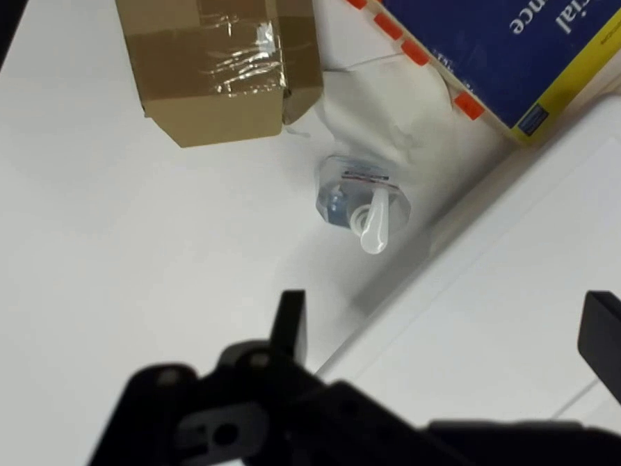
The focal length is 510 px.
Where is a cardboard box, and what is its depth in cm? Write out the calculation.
Position in the image: (222, 53)
Edge pixels: (134, 75), (318, 53)
Span in the image = √((318 - 134)² + (75 - 53)²) = 185 px
True span ≈ 14.4 cm
Depth = focal length × true span / span in the image = 510 × 14.4 / 185 = 39.7 cm
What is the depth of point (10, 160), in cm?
46.1
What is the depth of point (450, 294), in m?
0.419
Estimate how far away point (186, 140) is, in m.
0.427
